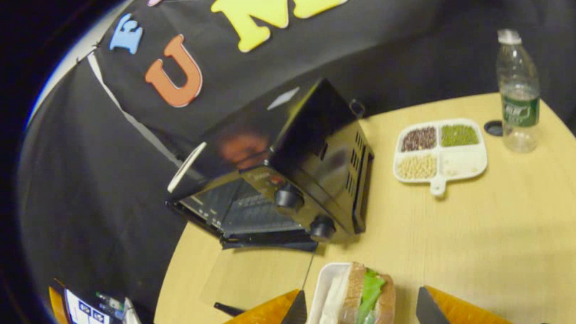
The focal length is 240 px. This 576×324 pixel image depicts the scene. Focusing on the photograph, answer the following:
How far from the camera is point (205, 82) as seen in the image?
725 millimetres

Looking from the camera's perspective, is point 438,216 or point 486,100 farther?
point 486,100

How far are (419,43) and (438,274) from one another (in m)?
0.528

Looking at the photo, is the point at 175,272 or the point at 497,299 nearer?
the point at 497,299

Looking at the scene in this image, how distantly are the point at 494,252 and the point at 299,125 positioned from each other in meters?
0.299

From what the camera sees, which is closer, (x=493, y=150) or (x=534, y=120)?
(x=534, y=120)

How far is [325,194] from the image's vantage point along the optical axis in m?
0.280

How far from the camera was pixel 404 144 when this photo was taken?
1.289 feet

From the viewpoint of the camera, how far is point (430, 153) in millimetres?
333

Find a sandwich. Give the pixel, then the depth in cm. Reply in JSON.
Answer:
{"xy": [357, 320], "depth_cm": 12.3}

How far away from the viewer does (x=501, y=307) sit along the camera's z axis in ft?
0.371

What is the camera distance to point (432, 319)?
0.077m

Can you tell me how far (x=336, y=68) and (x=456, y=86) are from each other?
0.998 ft

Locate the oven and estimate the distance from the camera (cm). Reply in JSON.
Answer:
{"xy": [296, 169], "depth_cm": 25.6}

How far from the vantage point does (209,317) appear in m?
0.413

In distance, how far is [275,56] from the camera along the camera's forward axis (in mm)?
592

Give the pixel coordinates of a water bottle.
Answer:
[518, 94]

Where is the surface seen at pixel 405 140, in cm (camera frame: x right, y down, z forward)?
(21.8, -5.4, 40.0)

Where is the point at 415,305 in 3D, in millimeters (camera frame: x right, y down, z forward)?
(139, 190, 189)

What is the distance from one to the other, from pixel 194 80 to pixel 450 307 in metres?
0.894
